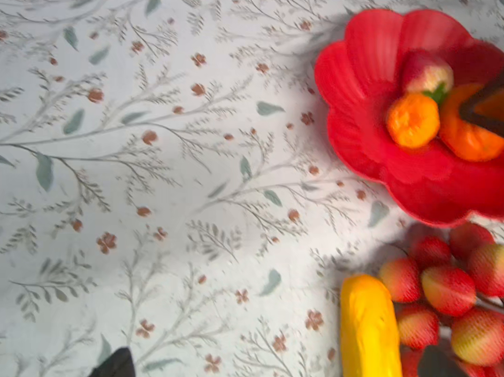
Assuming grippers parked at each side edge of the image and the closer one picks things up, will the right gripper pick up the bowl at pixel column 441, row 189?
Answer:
Yes.
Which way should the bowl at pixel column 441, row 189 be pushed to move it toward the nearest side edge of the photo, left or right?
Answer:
Right.
